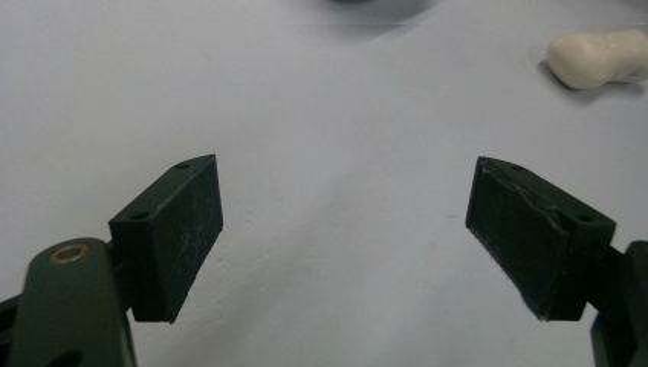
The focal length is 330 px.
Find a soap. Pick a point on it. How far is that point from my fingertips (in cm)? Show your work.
Where the fingertips would meet: at (338, 169), depth ≈ 10.8 cm
Soap: at (601, 57), depth ≈ 24.2 cm
Forward = object depth - fingertip depth = 24.2 - 10.8 = 13.4 cm
Right of the fingertips ≈ 19.9 cm
Down from the fingertips ≈ -8.8 cm
Straight-line distance = sqrt(forward^2 + right^2 + down^2) = sqrt(13.4^2 + 19.9^2 + (-8.8)^2) = 25.6 cm
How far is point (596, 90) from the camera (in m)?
0.272
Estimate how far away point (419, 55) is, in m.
0.257
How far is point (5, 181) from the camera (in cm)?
15.0
